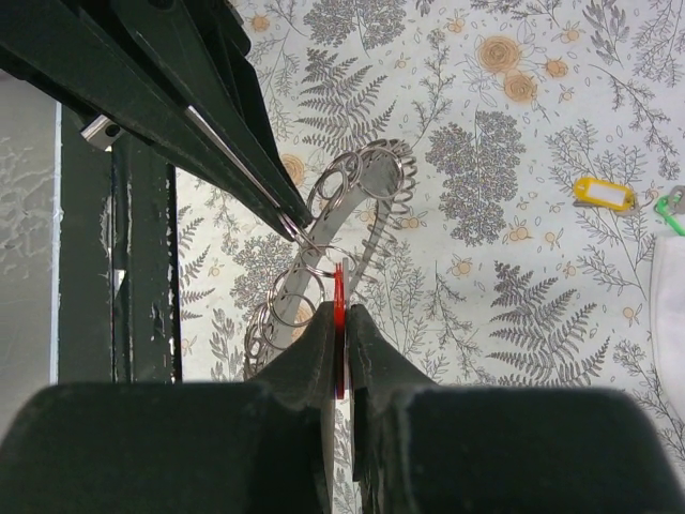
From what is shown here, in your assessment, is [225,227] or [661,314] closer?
[661,314]

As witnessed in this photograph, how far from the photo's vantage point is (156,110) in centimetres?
12.4

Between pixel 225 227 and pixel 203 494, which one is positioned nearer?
pixel 203 494

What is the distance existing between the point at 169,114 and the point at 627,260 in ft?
1.233

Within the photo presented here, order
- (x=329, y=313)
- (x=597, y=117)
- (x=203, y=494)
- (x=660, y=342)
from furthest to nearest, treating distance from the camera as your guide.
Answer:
(x=597, y=117) > (x=660, y=342) > (x=329, y=313) > (x=203, y=494)

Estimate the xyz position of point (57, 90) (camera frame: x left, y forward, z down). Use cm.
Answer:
(10.1, 14.5, -6.0)

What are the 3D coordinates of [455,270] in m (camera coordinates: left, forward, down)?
(-0.097, 0.373, 0.008)

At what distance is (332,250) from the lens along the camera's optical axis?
1.276 feet

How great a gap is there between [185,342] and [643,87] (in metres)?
0.485

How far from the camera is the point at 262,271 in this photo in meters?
0.395

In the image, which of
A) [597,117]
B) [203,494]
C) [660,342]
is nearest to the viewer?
[203,494]

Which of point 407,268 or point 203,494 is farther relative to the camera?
point 407,268

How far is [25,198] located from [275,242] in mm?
281

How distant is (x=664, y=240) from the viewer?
0.343 m

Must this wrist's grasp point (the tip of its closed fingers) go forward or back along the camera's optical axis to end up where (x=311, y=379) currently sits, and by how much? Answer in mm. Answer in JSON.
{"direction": "back", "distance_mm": 69}

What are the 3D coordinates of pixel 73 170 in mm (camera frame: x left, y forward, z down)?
(288, 438, -96)

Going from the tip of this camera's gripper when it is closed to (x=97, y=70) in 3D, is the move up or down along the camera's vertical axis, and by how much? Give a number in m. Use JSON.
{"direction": "up", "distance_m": 0.072}

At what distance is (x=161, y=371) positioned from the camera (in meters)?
0.391

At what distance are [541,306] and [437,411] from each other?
14.30 inches

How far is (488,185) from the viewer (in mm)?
381

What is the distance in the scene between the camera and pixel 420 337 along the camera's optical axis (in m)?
0.367

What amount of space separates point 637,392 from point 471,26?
366 millimetres

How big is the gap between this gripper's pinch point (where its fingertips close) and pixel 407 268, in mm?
236

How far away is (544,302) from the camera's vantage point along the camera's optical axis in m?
0.358

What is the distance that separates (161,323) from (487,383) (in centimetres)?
30.3

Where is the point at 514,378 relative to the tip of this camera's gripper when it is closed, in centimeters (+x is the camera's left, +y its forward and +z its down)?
(-14.2, 20.2, 8.0)

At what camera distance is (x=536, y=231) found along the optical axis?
36.9cm
